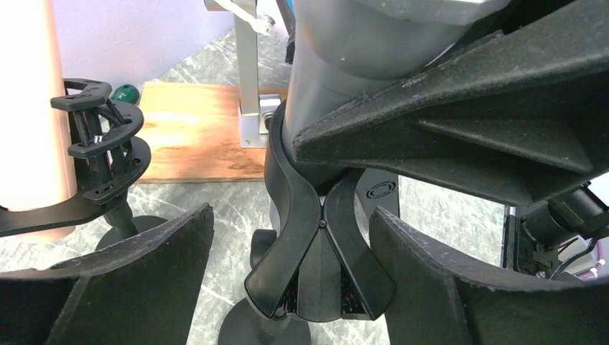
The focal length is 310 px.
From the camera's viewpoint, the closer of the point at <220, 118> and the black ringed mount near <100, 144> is the black ringed mount near <100, 144>.
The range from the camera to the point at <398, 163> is 10 centimetres.
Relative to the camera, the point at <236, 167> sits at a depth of 50 centimetres.
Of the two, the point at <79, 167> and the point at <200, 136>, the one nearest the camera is the point at <79, 167>.
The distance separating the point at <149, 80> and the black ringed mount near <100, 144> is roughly 52 centimetres.
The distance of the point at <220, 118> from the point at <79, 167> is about 41 centimetres.
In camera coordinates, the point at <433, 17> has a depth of 6 centimetres.
